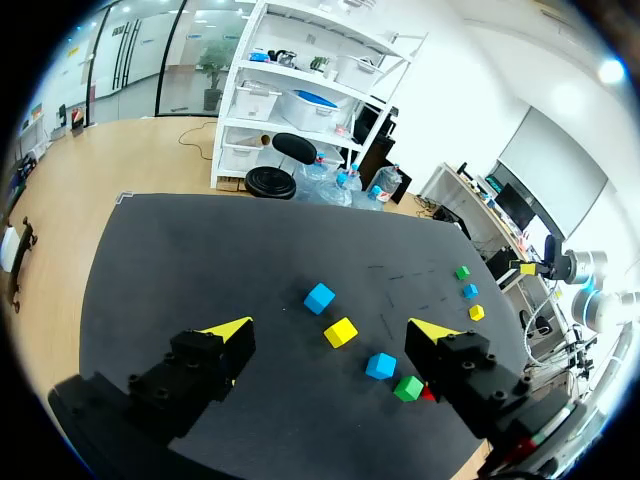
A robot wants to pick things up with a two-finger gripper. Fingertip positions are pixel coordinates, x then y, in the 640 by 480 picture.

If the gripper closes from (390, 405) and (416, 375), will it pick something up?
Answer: Yes

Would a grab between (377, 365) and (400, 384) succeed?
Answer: No

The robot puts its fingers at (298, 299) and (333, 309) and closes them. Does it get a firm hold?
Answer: Yes

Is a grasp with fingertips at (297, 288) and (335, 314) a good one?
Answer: Yes

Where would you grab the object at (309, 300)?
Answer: [[303, 291], [329, 313]]

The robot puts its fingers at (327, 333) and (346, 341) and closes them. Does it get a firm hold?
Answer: No

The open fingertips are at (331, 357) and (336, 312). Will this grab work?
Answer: Yes

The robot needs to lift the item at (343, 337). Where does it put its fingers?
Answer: [[328, 323], [346, 347]]

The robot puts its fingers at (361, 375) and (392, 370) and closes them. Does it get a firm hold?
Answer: Yes

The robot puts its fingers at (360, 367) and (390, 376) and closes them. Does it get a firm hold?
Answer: Yes

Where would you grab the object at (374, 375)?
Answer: [[370, 385], [384, 351]]

